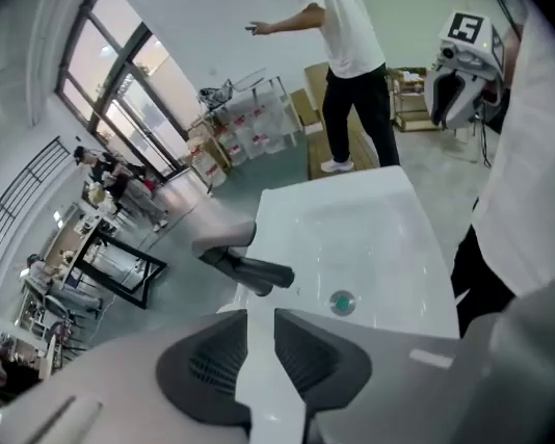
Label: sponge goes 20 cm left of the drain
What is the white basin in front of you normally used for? It is normally used for holding water for washing.
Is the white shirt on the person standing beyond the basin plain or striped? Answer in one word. Plain
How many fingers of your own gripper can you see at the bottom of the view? You can see two gripper fingers.
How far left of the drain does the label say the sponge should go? 20 cm
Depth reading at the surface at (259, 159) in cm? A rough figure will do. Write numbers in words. one hundred eighty-eight centimetres
